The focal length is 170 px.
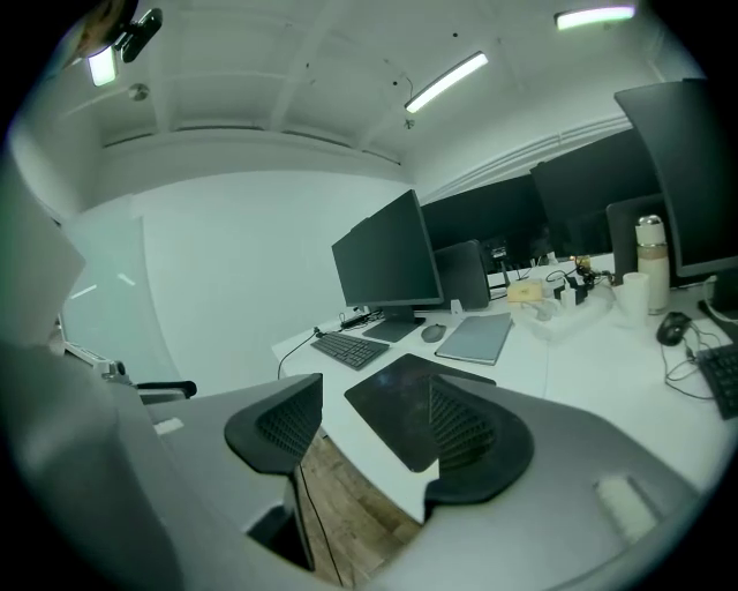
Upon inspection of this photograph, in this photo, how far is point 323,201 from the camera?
2.040 meters

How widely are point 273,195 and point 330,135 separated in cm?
175.7

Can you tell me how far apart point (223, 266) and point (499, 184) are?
206.0 cm

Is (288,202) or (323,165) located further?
(323,165)

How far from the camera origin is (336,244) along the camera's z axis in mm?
800

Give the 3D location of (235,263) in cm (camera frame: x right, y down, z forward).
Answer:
(-127.6, -26.8, 137.8)

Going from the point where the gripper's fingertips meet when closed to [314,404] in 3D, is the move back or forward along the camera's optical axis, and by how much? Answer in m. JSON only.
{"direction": "back", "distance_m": 0.025}

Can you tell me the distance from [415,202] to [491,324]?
1.280 feet

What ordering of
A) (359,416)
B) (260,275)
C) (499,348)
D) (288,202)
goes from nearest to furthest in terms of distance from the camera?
(359,416) → (499,348) → (260,275) → (288,202)

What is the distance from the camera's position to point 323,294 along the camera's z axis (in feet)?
6.149

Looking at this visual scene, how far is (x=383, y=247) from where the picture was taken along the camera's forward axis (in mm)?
561

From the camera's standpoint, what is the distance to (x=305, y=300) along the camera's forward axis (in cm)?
174.0

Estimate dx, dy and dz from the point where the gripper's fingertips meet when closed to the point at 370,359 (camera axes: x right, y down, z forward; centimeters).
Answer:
(0.4, 13.9, 37.1)

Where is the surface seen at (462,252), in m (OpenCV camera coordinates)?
(0.306, -0.135, 0.537)

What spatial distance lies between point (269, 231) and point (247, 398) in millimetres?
1969

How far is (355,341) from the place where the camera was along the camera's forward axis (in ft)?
2.072

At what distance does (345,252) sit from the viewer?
75.4cm

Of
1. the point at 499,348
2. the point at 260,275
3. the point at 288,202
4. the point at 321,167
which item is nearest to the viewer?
the point at 499,348

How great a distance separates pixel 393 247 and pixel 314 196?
77.26 inches

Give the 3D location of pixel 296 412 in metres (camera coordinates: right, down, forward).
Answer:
(-0.034, 0.055, 0.066)

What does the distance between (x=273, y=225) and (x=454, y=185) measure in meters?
2.920

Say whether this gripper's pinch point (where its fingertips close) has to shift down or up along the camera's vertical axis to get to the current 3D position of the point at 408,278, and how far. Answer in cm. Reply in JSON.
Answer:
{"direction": "up", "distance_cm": 9.3}

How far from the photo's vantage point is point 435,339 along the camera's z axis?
476 millimetres

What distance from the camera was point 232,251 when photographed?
4.483ft

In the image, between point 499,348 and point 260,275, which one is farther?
point 260,275

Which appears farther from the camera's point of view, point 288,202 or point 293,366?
point 288,202

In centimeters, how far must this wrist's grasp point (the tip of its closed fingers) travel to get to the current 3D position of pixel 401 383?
28.8
